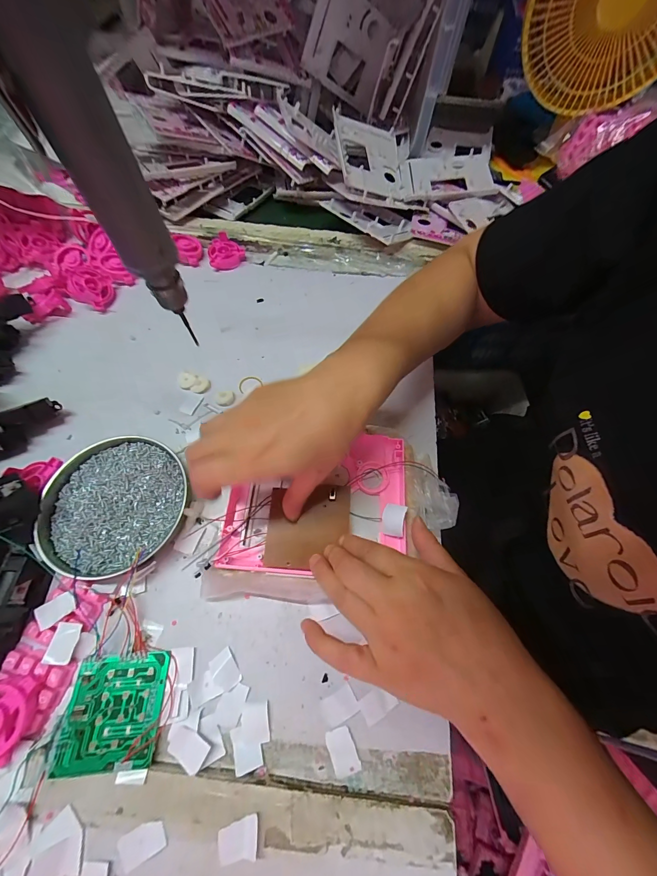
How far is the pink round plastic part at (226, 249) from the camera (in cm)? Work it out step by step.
Endpoints: (210, 242), (239, 266)
Physical span ≈ 5.8 cm
Span in the image = sqrt((239 - 210)^2 + (266 - 242)^2) = 38 px
Focal length ≈ 320 px
Depth = focal length * physical span / span in the image = 320 * 5.8 / 38 = 48.8 cm
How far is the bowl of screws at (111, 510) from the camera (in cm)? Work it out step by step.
Endpoints: (39, 505), (186, 505)
Physical span ≈ 14.7 cm
Span in the image = 186 - 39 = 147 px
Depth = focal length * physical span / span in the image = 320 * 14.7 / 147 = 32.0 cm
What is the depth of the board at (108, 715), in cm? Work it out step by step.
Endpoints: (108, 656), (108, 772)
Physical span ≈ 9.0 cm
Span in the image = 772 - 656 = 116 px
Depth = focal length * physical span / span in the image = 320 * 9.0 / 116 = 24.8 cm
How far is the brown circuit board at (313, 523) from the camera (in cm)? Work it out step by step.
Endpoints: (266, 531), (350, 531)
Physical span ≈ 7.4 cm
Span in the image = 350 - 266 = 84 px
Depth = focal length * physical span / span in the image = 320 * 7.4 / 84 = 28.2 cm
